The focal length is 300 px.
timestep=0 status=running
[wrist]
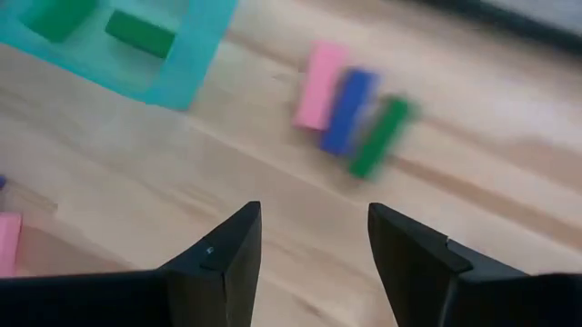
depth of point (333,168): 10 inches
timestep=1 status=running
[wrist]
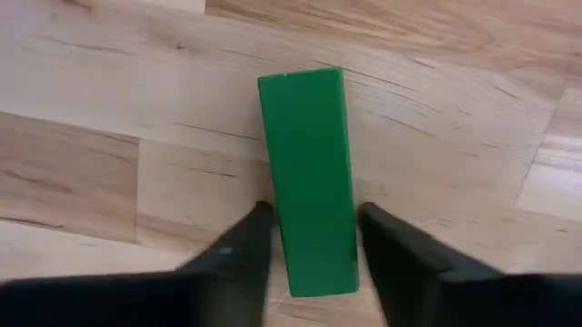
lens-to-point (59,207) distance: 4 inches
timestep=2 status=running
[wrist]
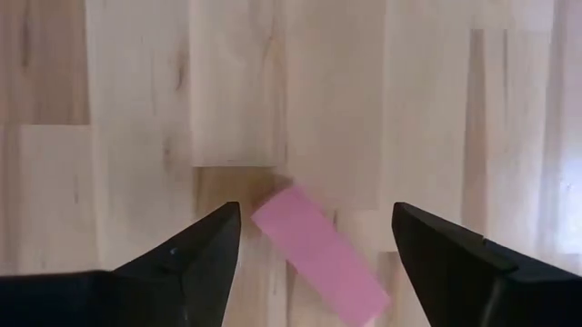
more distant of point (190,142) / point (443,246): point (190,142)
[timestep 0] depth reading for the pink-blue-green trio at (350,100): 10 inches
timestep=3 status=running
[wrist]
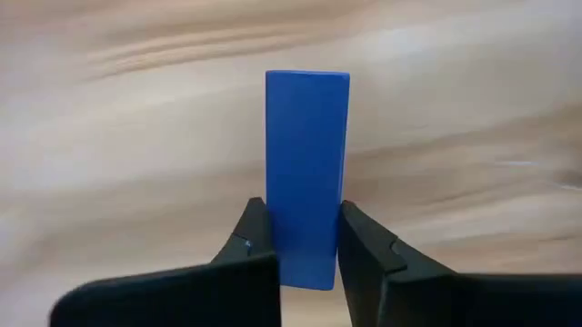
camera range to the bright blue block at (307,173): 4 inches
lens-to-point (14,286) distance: 7 inches
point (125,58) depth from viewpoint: 5 inches
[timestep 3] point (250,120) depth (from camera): 5 inches
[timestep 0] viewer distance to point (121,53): 11 inches
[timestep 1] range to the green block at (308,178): 3 inches
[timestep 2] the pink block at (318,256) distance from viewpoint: 5 inches
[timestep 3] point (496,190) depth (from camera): 5 inches
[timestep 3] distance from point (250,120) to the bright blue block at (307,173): 2 inches
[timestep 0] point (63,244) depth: 11 inches
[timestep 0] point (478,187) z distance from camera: 10 inches
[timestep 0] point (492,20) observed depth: 10 inches
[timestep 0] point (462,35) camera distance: 10 inches
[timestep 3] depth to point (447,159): 5 inches
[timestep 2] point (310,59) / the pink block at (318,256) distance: 4 inches
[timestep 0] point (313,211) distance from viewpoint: 10 inches
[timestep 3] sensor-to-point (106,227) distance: 6 inches
